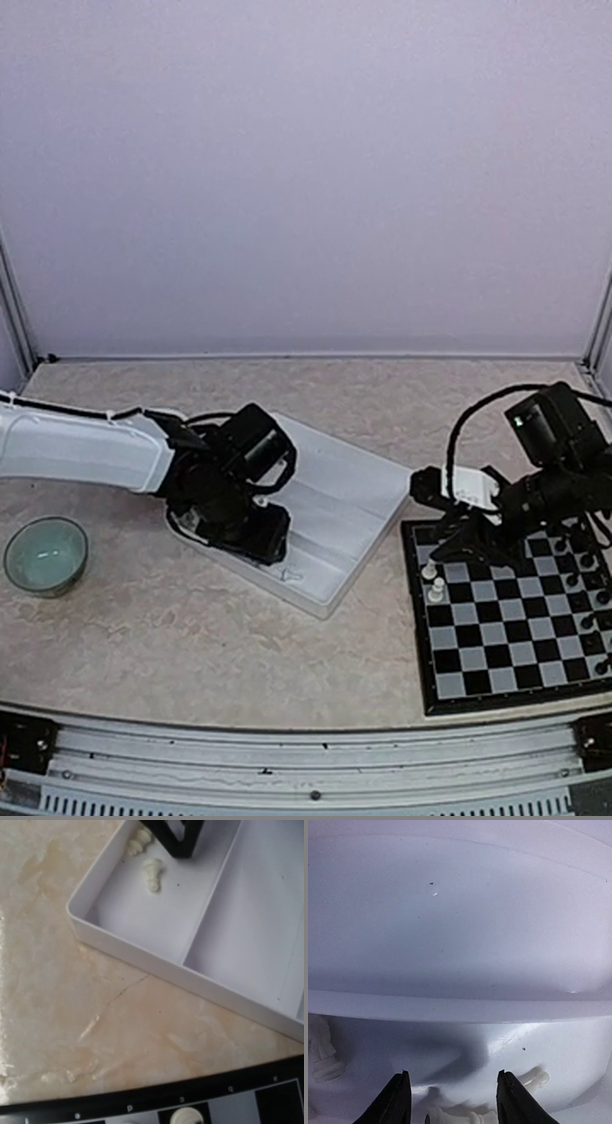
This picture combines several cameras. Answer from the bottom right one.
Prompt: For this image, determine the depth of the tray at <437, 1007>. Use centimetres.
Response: 9.7

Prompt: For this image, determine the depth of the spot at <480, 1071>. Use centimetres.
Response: 11.0

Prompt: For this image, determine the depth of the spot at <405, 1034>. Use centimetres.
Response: 10.1

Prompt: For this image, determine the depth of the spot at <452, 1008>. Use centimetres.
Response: 9.7

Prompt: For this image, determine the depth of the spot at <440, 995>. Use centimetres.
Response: 10.3

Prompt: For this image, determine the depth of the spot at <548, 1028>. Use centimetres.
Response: 11.4

